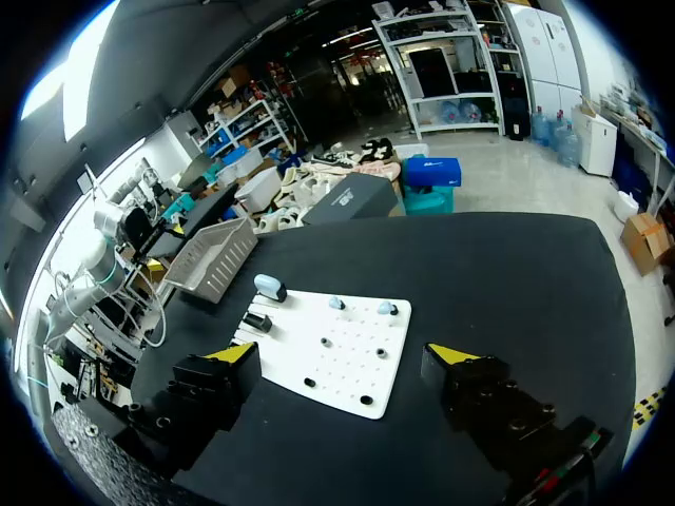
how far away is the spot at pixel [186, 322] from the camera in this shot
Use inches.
I'd say 19.4 in.
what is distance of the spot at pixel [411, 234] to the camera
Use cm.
Looks like 37.6 cm.
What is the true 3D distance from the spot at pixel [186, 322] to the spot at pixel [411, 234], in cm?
Approximately 60.6 cm.
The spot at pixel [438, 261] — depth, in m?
Estimated at 0.316 m.
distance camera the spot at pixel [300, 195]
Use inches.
39.9 in or so.
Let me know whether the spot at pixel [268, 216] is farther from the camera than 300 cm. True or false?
false
